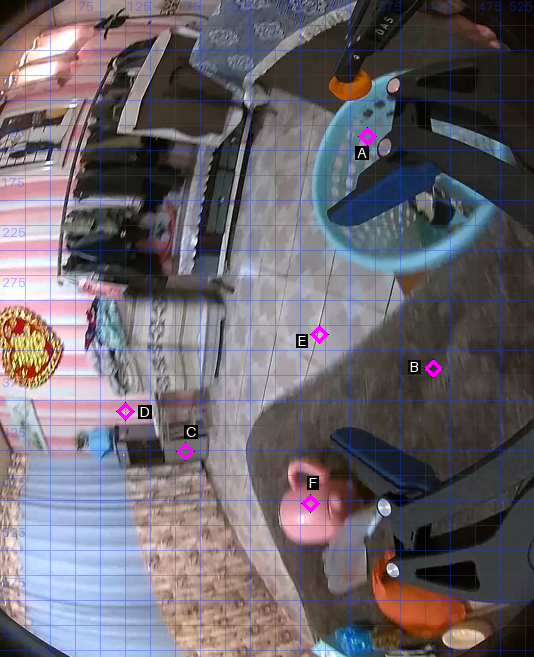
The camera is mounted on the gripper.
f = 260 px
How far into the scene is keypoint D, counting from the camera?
2340 millimeters.
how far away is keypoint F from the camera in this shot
211 millimeters.
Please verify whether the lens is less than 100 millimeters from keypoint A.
No.
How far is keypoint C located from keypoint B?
2834 millimeters.
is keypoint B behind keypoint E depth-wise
No.
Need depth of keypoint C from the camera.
2467 millimeters.
